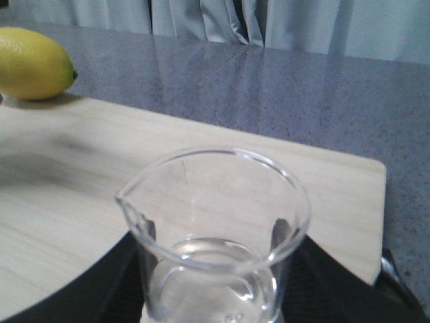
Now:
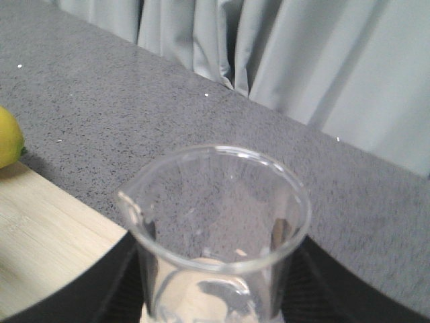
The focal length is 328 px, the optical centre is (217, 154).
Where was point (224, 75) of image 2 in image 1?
[237, 31]
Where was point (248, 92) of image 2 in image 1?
[263, 41]
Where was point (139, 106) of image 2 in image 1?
[165, 64]
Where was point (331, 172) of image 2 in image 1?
[362, 75]
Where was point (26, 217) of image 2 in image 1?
[87, 118]
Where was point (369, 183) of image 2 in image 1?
[403, 76]
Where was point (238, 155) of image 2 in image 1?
moved
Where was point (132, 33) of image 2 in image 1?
[147, 25]
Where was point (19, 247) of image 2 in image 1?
[86, 133]
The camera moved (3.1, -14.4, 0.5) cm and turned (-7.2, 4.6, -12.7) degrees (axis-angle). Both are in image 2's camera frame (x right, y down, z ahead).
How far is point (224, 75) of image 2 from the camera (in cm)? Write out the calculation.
In image 1: (237, 31)
Lens distortion: small
With the camera's turn undone = (237, 31) rotated by (7.2, -4.6, 12.7) degrees = (244, -12)
Shift in y = -12 - 75 = -87 px
Pixels from centre = -12 - 154 = -166 px
Depth = (focal length × move down - pixels from centre × move ahead) / shift = (328 × (-14.4) - (-166) × 0.5) / (-87) = (-4723.2 - (-83)) / (-87) = -4640.2 / (-87) = 53.3 cm
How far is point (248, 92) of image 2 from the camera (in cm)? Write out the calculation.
In image 1: (263, 41)
Lens distortion: small
With the camera's turn undone = (263, 41) rotated by (7.2, -4.6, 12.7) degrees = (267, 5)
Shift in y = 5 - 92 = -87 px
Pixels from centre = 5 - 154 = -149 px
Depth = (focal length × move down - pixels from centre × move ahead) / shift = (328 × (-14.4) - (-149) × 0.5) / (-87) = (-4723.2 - (-74.5)) / (-87) = -4648.7 / (-87) = 53.4 cm
